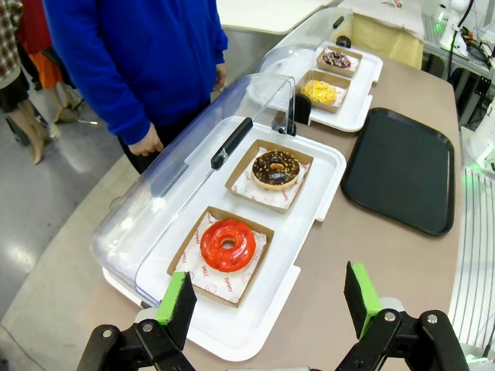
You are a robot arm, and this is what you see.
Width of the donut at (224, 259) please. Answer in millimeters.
91 millimeters.
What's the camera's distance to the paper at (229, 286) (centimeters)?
43.8 centimeters.
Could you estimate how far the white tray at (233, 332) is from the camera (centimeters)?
39.1 centimeters.
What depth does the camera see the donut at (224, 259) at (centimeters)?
43.1 centimeters.
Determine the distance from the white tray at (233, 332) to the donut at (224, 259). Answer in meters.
0.117 meters.
